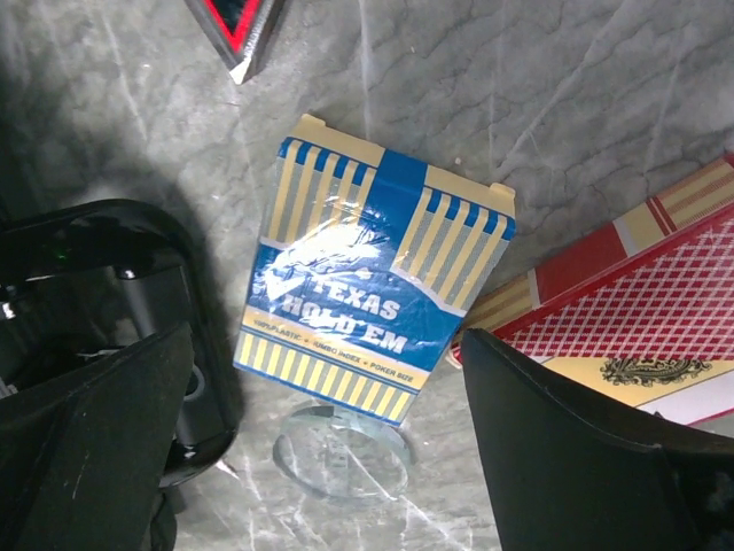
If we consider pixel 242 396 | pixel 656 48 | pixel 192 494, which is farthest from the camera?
pixel 192 494

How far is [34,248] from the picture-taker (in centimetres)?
14.3

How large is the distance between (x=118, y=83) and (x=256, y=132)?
45 mm

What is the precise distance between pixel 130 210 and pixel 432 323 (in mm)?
102

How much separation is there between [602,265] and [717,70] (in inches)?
2.05

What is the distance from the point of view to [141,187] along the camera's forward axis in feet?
0.552

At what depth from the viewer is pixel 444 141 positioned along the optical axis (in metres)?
0.141

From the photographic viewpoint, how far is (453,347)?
0.167 m

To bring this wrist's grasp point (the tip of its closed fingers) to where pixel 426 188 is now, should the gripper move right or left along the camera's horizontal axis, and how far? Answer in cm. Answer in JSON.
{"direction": "right", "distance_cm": 2.8}

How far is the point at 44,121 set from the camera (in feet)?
0.524

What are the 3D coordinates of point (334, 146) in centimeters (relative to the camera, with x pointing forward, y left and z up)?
(13.3, 0.9, 3.5)

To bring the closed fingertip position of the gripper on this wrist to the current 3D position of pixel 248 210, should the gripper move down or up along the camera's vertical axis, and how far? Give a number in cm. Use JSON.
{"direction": "up", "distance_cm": 4.0}

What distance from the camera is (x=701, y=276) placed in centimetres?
12.7

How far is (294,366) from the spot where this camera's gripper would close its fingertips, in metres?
0.031

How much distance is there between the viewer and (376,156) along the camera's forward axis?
5.37 inches

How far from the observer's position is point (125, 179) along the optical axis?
167 mm

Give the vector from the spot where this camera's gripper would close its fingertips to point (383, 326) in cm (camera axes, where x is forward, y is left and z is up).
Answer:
(0.6, -1.8, 0.2)

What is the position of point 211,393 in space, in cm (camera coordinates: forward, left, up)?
(20.0, 6.4, -4.8)

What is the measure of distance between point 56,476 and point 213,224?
10.7 centimetres

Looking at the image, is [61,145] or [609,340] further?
[61,145]

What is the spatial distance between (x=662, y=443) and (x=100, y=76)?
0.547ft

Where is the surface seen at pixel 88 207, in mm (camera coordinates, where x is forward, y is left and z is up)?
(149, 86, 21)

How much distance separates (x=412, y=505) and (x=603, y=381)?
0.135 meters

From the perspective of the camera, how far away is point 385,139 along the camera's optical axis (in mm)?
143

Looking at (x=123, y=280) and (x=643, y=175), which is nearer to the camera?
(x=643, y=175)

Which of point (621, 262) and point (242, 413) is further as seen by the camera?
point (242, 413)

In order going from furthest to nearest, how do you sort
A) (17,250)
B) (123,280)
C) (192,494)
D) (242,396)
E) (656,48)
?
1. (192,494)
2. (242,396)
3. (123,280)
4. (17,250)
5. (656,48)
